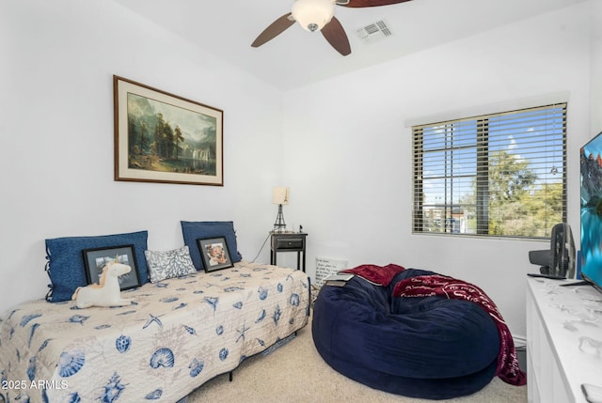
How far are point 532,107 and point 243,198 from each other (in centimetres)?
307

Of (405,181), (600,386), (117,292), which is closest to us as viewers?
(600,386)

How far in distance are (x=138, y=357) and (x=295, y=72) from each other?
132 inches

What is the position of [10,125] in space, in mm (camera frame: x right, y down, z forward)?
(-1922, -505, 1930)

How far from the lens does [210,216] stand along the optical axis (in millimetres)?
3236

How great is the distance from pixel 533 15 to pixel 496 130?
99 cm

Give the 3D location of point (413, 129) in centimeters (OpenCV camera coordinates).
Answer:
(124, -80, 322)

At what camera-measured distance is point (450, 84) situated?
299 cm

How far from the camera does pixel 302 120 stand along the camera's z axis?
4.10 meters

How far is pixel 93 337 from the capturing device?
137 centimetres

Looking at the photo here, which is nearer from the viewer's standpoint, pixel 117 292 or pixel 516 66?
pixel 117 292

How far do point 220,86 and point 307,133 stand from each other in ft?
4.19

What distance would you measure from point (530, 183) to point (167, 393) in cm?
319

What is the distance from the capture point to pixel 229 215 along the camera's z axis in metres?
3.46

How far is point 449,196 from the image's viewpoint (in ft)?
9.94

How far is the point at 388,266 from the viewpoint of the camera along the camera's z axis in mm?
2990

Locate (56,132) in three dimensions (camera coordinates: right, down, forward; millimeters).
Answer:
(-1783, -502, 2129)

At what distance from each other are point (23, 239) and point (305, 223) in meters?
2.83

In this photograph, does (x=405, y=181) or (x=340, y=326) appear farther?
(x=405, y=181)

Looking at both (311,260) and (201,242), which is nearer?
(201,242)

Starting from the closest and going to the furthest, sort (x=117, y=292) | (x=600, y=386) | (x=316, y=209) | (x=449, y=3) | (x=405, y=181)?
1. (x=600, y=386)
2. (x=117, y=292)
3. (x=449, y=3)
4. (x=405, y=181)
5. (x=316, y=209)

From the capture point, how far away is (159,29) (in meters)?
2.75

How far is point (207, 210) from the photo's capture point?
3207 mm
